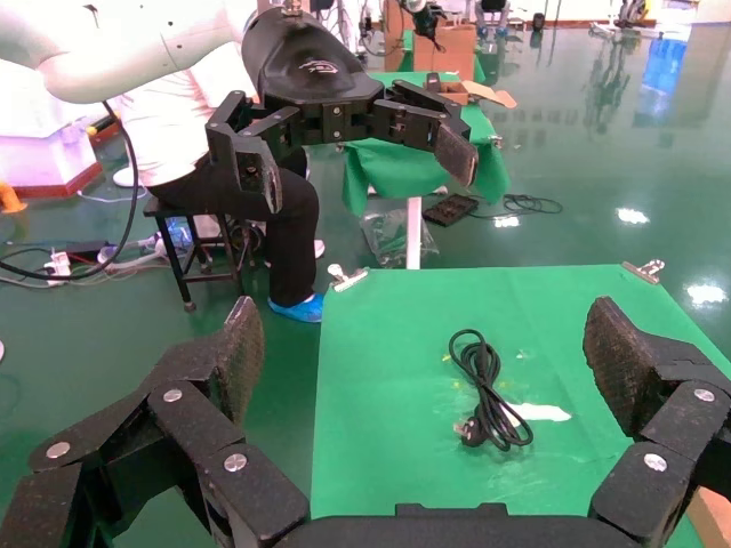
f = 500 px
The spot at pixel column 538, row 411 is how far from the camera, in cm? -> Roughly 59.4 cm
How far is the spot at pixel column 362, row 282 from me, looking through this camera, in cm? -> Roughly 81.5 cm
camera to the spot at pixel column 508, row 333 longer than camera to the spot at pixel column 524, row 507? (yes/no) -> Yes
Please report the distance between the lens and the spot at pixel column 334, row 400. Measure in cm. -> Roughly 62.0 cm
Roughly how far is the spot at pixel column 362, row 282 from the spot at pixel column 538, row 411 in the actual scene, in cm? -> Roughly 34.4 cm
